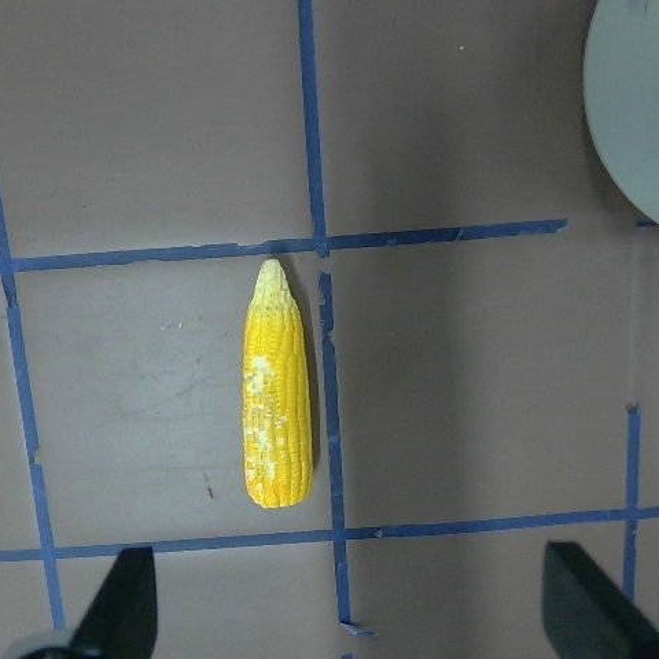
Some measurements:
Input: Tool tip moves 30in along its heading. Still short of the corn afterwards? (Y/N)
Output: N
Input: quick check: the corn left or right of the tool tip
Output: Left
